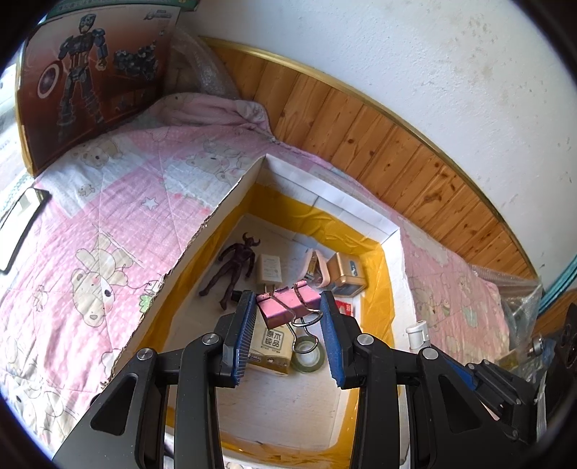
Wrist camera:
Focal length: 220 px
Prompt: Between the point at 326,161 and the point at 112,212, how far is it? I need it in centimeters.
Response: Roughly 53.3 centimeters in a straight line.

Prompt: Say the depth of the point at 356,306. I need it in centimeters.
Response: That's 31.2 centimeters.

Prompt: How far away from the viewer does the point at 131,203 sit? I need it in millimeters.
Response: Looks like 288 millimeters.

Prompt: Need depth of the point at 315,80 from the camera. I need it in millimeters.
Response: The depth is 451 millimeters.

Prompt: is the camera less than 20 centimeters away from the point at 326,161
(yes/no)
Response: no

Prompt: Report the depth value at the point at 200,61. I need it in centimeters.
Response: About 42.0 centimeters.

